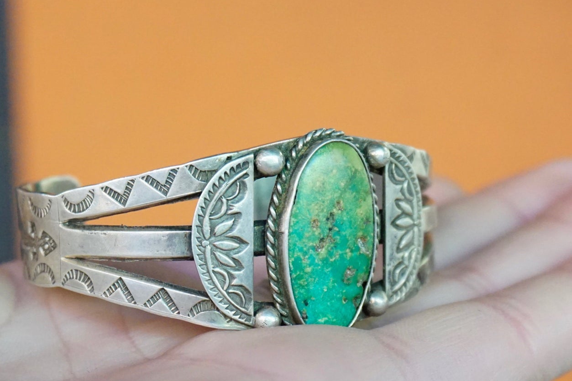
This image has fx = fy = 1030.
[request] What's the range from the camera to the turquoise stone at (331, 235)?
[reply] Looks like 0.14 m.
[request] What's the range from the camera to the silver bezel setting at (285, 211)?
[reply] Looks like 0.14 m.
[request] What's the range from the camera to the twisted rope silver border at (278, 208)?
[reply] Looks like 0.14 m.
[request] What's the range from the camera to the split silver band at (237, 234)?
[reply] Looks like 0.14 m.
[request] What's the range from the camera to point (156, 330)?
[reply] Looks like 0.15 m.
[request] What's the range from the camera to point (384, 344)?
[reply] Looks like 0.13 m.
